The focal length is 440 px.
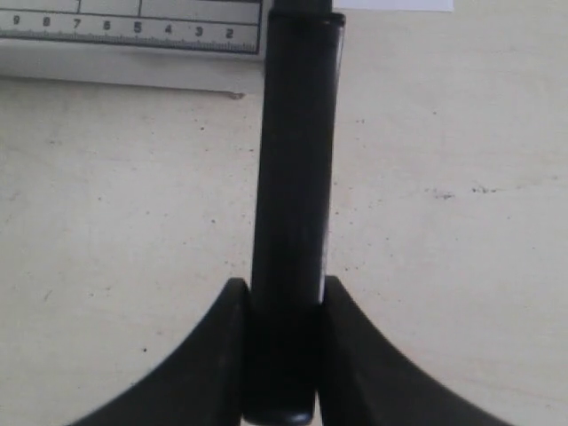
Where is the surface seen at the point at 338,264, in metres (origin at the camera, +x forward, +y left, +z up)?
(0.193, -0.025, -0.031)

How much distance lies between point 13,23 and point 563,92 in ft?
0.745

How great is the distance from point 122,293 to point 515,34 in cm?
21.4

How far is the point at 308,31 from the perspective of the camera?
0.334 feet

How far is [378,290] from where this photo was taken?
7.50 inches

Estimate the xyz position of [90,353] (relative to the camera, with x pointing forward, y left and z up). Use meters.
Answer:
(0.193, 0.084, -0.070)

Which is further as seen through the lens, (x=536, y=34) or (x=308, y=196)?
(x=536, y=34)

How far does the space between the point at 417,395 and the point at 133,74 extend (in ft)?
0.531

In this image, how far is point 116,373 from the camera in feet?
0.627

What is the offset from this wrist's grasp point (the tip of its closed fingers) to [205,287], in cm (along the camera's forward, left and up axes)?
(7.6, 3.4, -1.0)

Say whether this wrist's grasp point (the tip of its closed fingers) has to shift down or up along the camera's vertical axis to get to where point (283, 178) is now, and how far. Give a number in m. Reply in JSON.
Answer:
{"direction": "up", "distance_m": 0.035}

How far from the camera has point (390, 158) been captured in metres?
0.198

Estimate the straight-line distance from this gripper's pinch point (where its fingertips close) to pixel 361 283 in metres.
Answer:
0.080

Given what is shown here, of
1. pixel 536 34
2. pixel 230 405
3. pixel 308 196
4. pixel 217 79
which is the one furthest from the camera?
pixel 536 34

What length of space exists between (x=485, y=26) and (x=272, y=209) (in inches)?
6.38

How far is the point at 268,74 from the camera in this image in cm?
10.3

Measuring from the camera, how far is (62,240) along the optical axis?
0.654ft

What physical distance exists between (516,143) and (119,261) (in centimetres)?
18.6

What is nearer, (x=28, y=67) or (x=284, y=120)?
(x=284, y=120)

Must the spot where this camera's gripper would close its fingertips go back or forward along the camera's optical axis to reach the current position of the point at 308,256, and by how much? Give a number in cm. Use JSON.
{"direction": "back", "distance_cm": 1.9}

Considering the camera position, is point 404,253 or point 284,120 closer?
point 284,120

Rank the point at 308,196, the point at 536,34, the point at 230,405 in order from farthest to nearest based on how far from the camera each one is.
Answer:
the point at 536,34 > the point at 308,196 > the point at 230,405

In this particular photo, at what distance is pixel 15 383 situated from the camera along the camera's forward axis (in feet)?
0.628

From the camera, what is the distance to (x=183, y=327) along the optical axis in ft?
0.634

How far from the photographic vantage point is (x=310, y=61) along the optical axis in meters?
0.102

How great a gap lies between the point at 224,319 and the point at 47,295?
13.9 cm

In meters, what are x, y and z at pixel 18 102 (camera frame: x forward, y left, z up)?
(0.208, 0.124, 0.043)
